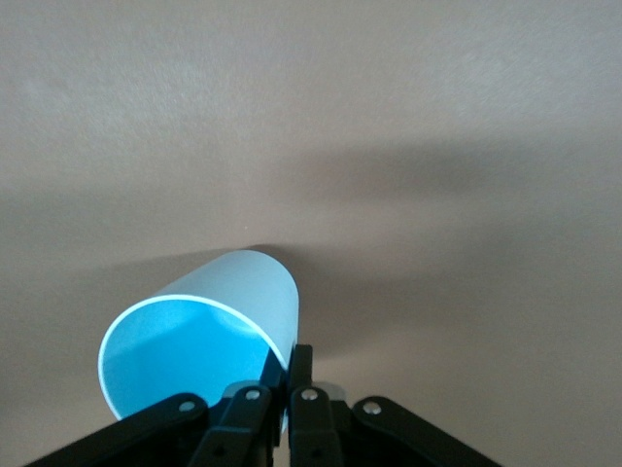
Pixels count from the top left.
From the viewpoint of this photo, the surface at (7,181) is 21.1 cm away.
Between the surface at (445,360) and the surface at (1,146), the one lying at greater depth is the surface at (445,360).
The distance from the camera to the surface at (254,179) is 21.6 cm.
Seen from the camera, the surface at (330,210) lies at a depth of 22.3 cm.
